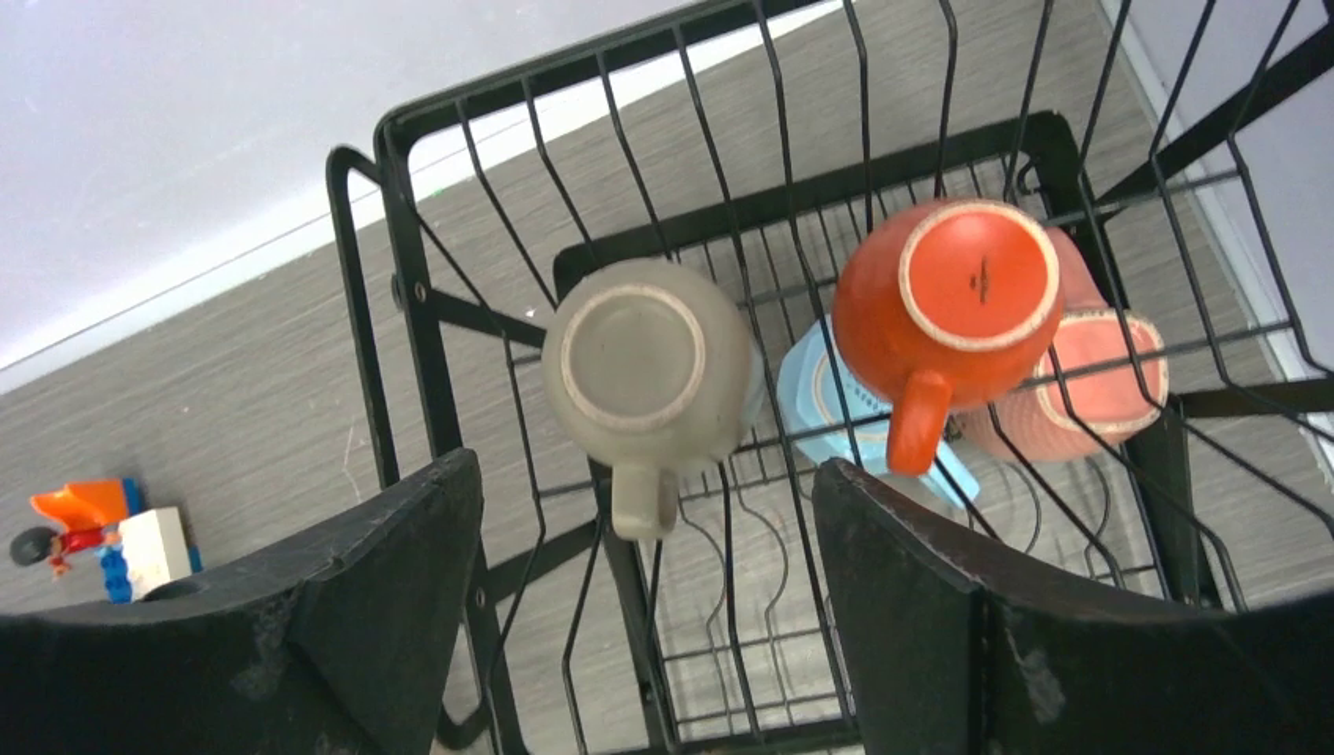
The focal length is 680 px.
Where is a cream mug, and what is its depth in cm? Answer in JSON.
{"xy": [650, 354], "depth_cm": 18.4}
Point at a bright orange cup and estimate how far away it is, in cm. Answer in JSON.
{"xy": [947, 298], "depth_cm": 17.2}
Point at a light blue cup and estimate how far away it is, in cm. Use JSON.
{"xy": [807, 394], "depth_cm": 29.4}
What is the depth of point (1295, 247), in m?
0.37
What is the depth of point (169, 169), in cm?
40.5
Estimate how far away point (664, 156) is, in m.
0.45
